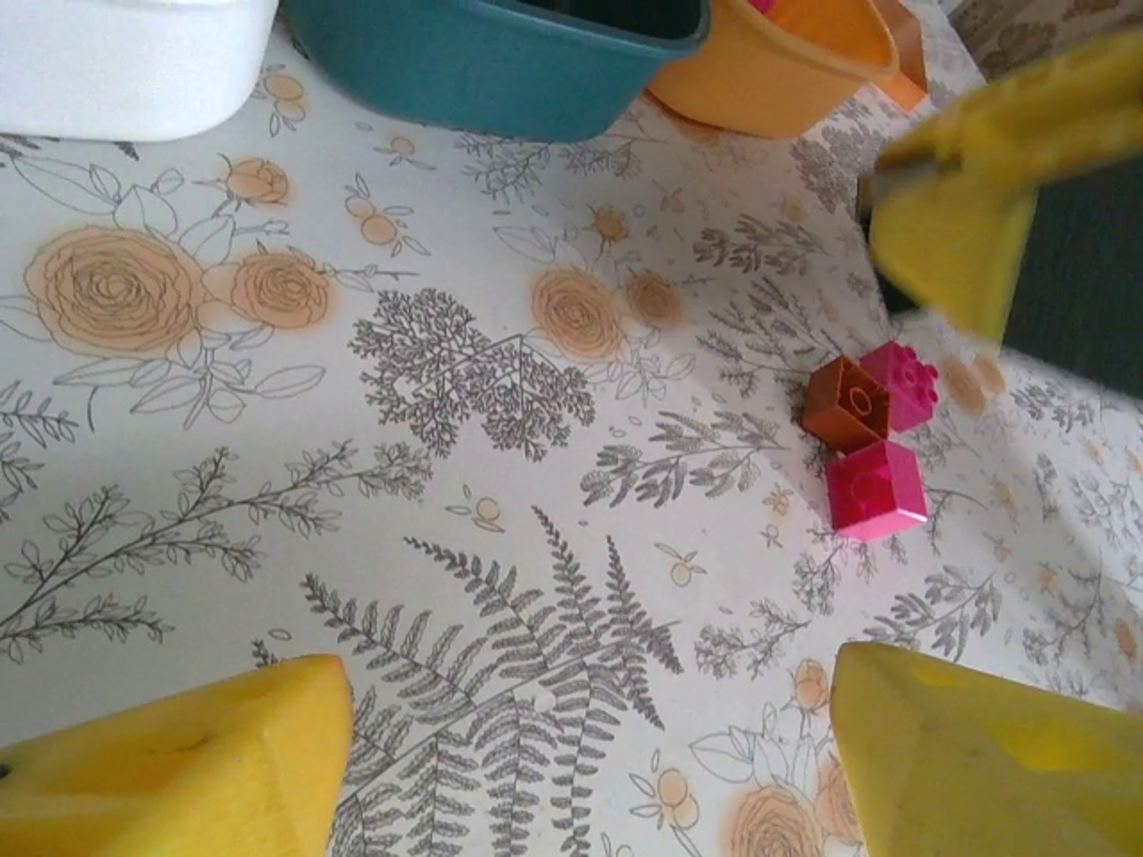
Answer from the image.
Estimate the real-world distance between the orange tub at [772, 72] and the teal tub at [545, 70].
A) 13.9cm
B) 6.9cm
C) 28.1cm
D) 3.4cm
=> A
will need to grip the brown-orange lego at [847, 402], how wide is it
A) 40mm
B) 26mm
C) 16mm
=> A
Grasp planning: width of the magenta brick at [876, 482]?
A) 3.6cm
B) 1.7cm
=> A
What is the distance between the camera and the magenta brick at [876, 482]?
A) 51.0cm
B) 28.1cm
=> B
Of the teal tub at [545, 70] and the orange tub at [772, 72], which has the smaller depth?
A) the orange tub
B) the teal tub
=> B
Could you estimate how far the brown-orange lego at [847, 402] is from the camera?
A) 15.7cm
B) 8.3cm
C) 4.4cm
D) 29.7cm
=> D
